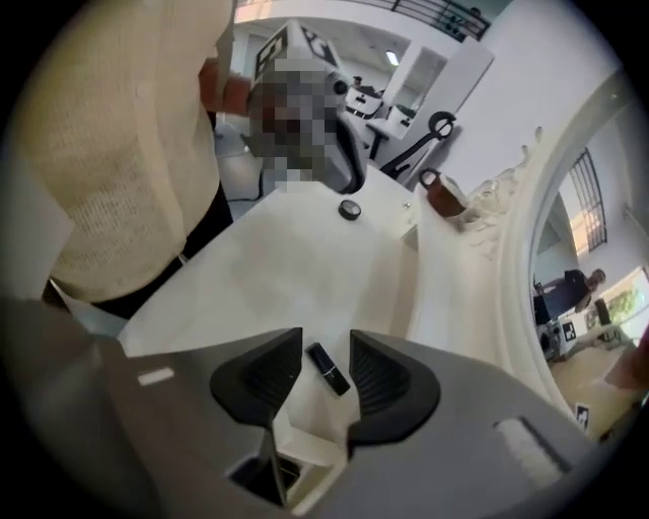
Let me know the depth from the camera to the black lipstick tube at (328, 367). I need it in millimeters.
163 millimeters
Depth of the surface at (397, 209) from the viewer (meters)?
0.417 meters
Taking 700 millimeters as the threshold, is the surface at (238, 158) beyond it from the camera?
yes
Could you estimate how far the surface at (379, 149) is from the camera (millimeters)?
1202 millimeters
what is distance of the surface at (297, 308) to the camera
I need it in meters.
0.206 meters
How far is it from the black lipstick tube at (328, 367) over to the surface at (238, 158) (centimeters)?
191.3 centimeters
